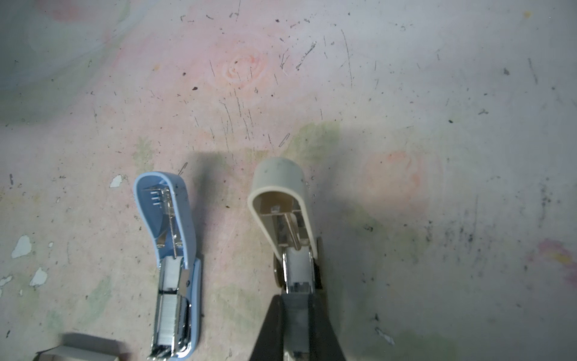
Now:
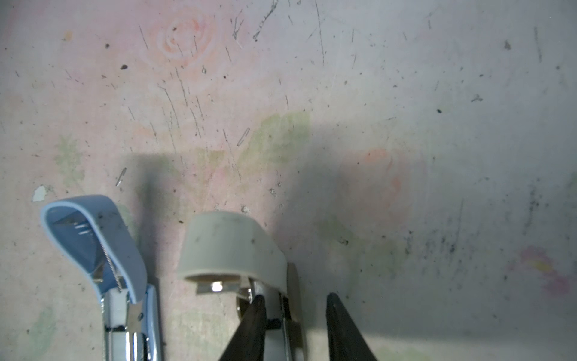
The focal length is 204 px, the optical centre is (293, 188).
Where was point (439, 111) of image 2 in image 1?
[450, 121]
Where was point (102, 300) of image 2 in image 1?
[159, 264]
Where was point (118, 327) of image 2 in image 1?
[169, 291]
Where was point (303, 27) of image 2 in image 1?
[335, 60]
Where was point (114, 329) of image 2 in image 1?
[165, 292]
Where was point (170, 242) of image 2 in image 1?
[216, 224]
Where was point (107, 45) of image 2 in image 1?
[184, 73]
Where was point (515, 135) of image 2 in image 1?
[520, 141]
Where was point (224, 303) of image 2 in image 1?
[259, 280]
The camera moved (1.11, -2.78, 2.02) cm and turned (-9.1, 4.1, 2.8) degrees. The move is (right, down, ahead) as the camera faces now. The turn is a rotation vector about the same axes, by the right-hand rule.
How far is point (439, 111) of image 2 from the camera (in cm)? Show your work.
Same point in image 1: (450, 121)
Lens distortion: small
Without the rotation = (450, 121) rotated by (9.1, -4.1, -2.8) degrees = (433, 80)
Disparity in y = 80 - 111 = -31 px
Pixels from centre = 80 - 188 = -108 px
Depth = (focal length * move down - pixels from centre * move ahead) / disparity = (204 * (-2.78) - (-108) * 2.02) / (-31) = (-567.12 - (-218.16)) / (-31) = -348.96 / (-31) = 11.3 cm
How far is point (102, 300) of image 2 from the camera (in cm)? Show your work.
Same point in image 1: (159, 264)
Lens distortion: small, but non-square pixels can throw off triangulation
Depth by eye ≈ 11.2 cm
